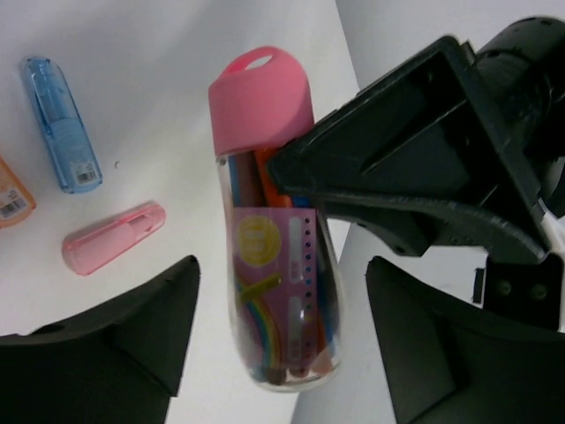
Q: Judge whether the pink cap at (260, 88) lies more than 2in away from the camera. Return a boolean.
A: true
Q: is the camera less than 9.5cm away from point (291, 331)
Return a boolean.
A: false
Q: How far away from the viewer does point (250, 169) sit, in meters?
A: 0.128m
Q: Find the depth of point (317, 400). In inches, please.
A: 25.5in
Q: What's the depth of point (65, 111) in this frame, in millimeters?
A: 218mm
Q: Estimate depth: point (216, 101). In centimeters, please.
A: 13.3cm
